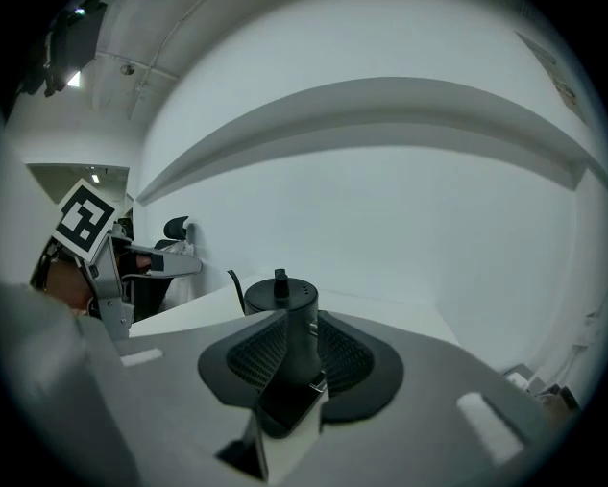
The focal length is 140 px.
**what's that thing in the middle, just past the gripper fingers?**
It looks like a black gooseneck kettle with a knob on its lid.

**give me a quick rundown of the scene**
Fisheye wrist view of a grey gripper with black ribbed fingers near a dark lidded vessel on a white surface. The walls are plain white with a long ledge running across. Another gripper-like device with a fiducial tag is on the left.

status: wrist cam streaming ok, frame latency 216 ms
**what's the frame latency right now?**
216 ms

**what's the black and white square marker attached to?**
the grey gripper device on the left

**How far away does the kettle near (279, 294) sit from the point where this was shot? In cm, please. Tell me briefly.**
Close to 16.4 centimeters.

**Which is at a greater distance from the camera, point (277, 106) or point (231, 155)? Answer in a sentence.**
Point (231, 155) is deeper.

